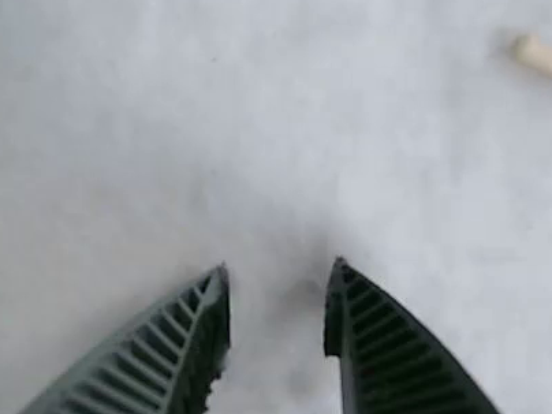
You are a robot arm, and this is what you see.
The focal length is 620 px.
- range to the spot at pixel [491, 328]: 127 millimeters
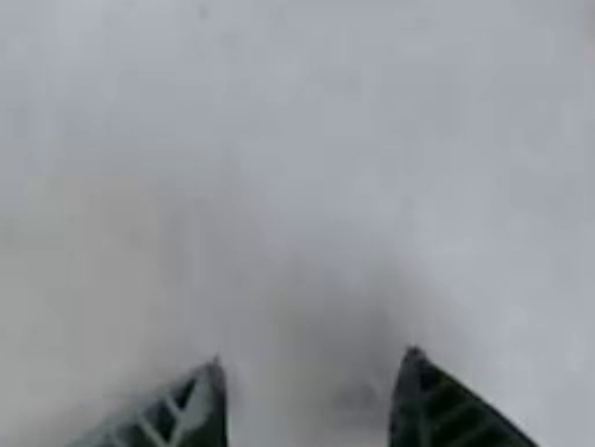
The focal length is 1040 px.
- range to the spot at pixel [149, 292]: 132 millimeters
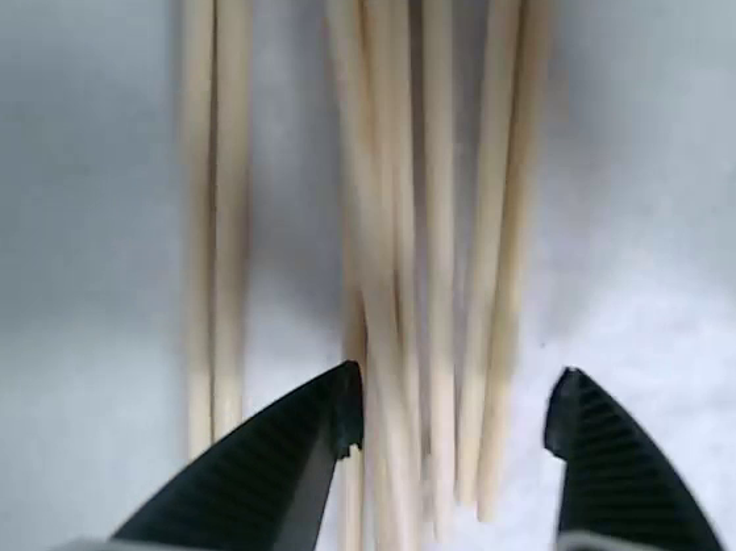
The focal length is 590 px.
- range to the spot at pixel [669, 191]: 134 millimeters
